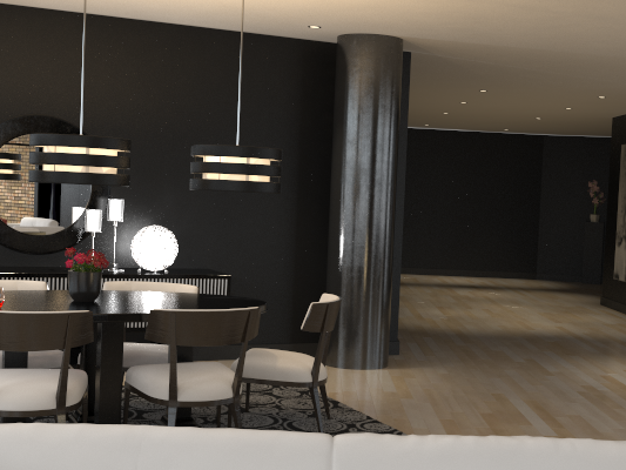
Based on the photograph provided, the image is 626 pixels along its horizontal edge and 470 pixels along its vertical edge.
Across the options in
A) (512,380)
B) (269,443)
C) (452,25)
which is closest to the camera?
(269,443)

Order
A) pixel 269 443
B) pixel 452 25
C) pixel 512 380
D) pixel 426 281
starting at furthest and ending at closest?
1. pixel 426 281
2. pixel 512 380
3. pixel 452 25
4. pixel 269 443

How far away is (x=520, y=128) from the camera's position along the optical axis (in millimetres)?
18009

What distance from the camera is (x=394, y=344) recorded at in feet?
30.7

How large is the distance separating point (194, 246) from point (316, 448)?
6.06 m

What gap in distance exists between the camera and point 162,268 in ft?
26.4

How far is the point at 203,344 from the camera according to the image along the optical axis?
17.8 ft

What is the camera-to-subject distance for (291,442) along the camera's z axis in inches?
105

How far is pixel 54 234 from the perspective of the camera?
8169 mm

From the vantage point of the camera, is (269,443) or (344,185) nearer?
(269,443)

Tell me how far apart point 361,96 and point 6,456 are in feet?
20.1

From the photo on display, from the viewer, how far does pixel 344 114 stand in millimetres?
8494

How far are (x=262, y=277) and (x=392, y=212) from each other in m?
1.25

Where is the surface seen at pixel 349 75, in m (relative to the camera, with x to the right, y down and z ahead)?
(0.30, -1.29, 8.46)

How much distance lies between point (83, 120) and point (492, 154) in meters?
12.2

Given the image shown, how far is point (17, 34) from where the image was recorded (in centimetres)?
802

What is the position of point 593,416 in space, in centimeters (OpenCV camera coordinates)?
(191, 124, 693)

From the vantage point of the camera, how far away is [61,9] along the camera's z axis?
8.14 meters

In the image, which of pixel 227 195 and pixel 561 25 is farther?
pixel 227 195

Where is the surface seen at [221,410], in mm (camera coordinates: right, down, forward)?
(-580, 1122, 6658)

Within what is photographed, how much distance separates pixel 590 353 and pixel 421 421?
3891 mm

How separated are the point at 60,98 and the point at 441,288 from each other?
31.3 feet
